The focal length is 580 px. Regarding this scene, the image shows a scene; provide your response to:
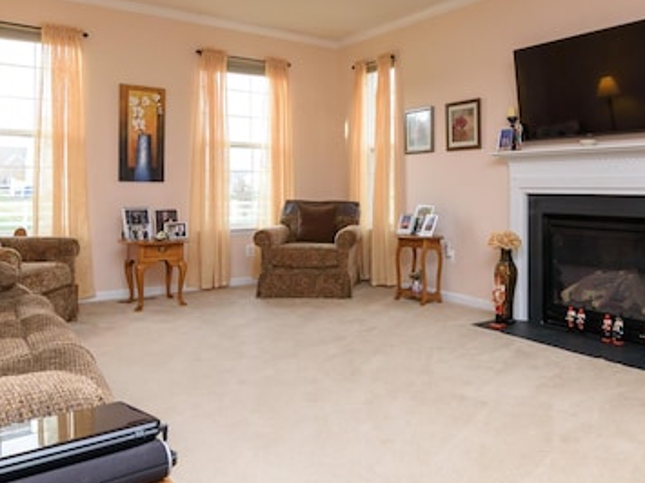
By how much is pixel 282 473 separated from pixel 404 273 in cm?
373

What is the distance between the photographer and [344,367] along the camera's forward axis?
343 cm

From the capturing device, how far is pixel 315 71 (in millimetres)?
6604

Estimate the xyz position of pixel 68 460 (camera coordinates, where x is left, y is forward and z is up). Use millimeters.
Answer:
(387, 1013, -340)

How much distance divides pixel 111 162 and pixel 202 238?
3.49 feet

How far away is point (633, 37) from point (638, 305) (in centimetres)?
175

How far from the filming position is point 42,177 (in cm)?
535

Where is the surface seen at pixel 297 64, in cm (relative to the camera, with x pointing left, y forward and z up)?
(26, 648, 196)

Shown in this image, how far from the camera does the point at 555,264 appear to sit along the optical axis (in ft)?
13.8

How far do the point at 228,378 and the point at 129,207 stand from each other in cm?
289

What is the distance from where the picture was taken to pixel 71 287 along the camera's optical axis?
472 cm

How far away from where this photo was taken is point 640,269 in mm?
3604

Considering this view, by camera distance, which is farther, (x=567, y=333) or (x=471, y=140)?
(x=471, y=140)

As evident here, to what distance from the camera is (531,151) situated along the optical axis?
4.16m

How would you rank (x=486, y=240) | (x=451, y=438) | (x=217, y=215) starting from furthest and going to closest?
(x=217, y=215), (x=486, y=240), (x=451, y=438)

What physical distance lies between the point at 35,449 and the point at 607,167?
368 cm

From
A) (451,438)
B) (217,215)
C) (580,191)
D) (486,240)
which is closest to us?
(451,438)

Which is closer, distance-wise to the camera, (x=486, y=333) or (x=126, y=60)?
(x=486, y=333)

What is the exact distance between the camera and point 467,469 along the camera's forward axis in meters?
2.16

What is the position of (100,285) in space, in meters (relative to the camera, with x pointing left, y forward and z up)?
(1.94, 5.68, -0.39)

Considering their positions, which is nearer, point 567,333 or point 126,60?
point 567,333

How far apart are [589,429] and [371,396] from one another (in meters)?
1.05

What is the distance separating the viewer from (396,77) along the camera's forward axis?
572 centimetres
